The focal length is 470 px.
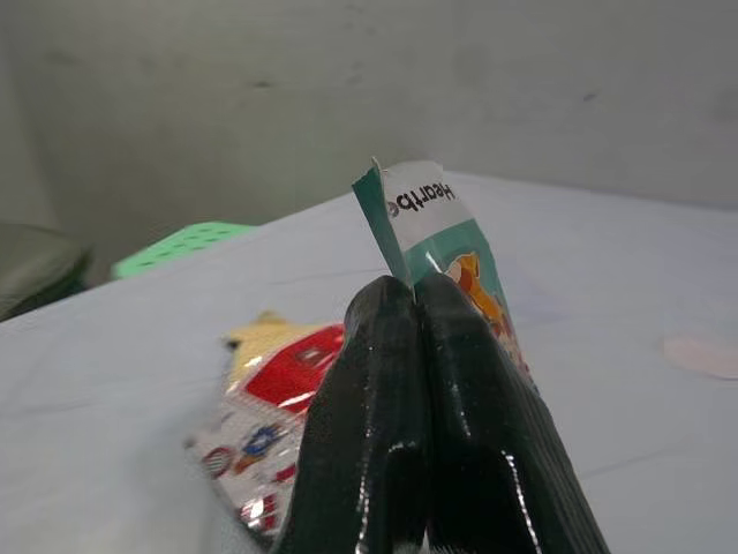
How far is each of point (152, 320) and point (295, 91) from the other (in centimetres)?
64.7

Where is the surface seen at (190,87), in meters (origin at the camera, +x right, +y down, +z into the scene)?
(-0.354, -0.370, 0.948)

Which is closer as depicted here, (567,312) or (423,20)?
(567,312)

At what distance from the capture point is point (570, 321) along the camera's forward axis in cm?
31.9

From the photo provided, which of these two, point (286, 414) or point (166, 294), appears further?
point (166, 294)

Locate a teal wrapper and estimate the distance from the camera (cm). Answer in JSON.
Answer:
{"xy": [444, 238], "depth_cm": 13.2}

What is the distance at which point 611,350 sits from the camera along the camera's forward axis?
289 mm

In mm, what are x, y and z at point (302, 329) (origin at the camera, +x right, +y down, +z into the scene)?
(-36, 34, 267)

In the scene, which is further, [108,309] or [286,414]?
[108,309]

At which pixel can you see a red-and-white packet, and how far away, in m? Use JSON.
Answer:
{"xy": [271, 398], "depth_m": 0.213}

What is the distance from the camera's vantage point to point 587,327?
0.312 m

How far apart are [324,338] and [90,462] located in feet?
0.383

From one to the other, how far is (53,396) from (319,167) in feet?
2.248

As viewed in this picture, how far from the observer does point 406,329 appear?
7.3 centimetres

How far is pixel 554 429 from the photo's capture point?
64 mm

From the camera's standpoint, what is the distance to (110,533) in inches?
6.69

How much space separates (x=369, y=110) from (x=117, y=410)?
2.284 ft

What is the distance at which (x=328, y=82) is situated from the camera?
0.824m

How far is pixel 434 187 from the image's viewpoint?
139mm

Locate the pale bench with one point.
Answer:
[646,267]
